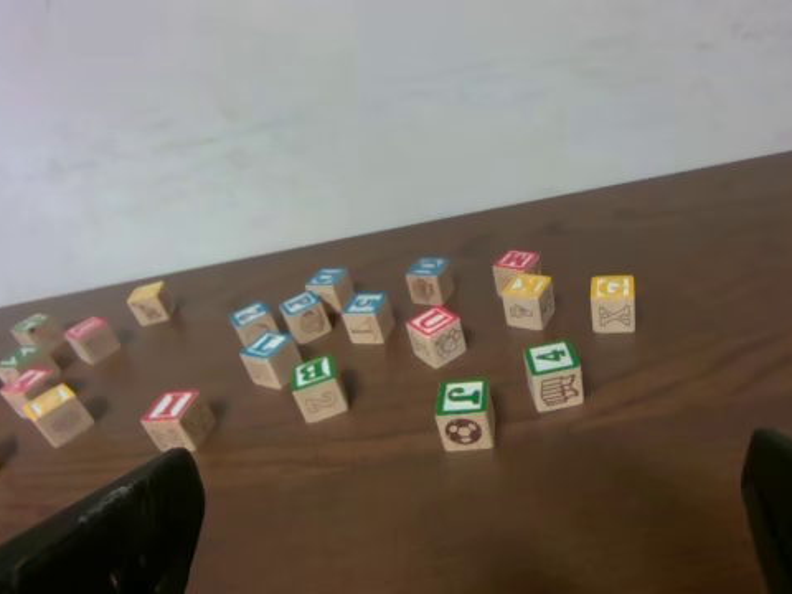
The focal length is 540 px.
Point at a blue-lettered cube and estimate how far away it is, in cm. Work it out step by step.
Pixel: (271, 357)
Edges: (261, 337), (285, 384)
Span in the image = √((285 - 261)² + (384 - 337)²) = 53 px
Real span ≈ 4.0 cm
Distance = focal length · real span / span in the image = 540 · 4.0 / 53 = 40.8 cm
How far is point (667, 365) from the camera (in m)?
0.349
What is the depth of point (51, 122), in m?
0.553
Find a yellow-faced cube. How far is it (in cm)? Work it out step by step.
Pixel: (527, 296)
Edges: (528, 274), (528, 327)
Span in the image = 327 - 274 = 53 px
Real span ≈ 4.0 cm
Distance = focal length · real span / span in the image = 540 · 4.0 / 53 = 40.8 cm
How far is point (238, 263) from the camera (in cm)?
62.9
